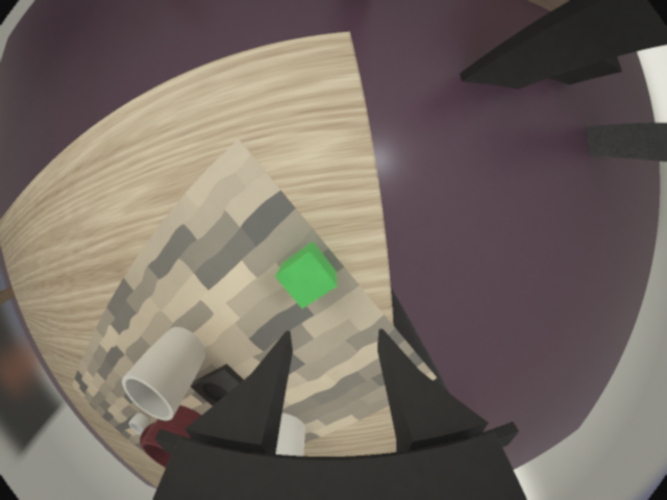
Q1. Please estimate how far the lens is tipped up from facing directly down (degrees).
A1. 15 degrees

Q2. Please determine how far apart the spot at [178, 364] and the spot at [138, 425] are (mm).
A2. 277 mm

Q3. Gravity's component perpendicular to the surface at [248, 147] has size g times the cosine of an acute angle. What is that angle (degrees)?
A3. 6 degrees

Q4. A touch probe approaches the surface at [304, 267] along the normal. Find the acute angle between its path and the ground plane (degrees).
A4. 90 degrees

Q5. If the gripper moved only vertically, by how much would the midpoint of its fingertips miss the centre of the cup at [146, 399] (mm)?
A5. 187 mm

